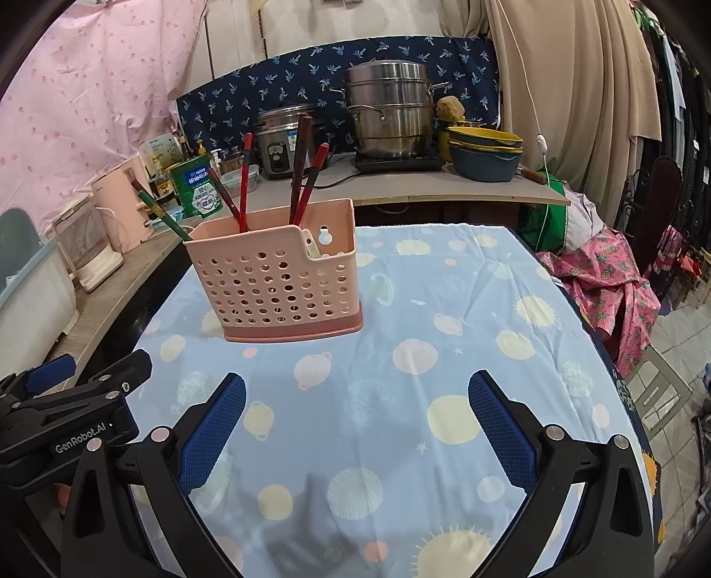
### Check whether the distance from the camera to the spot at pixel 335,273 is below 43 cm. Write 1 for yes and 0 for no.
1

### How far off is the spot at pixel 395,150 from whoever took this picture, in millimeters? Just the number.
743

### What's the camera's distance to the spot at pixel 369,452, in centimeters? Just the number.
21.4

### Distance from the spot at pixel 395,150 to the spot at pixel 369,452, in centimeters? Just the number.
79.4

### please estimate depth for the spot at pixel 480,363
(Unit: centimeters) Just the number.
26.9

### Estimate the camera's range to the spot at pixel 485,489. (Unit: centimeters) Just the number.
17.1

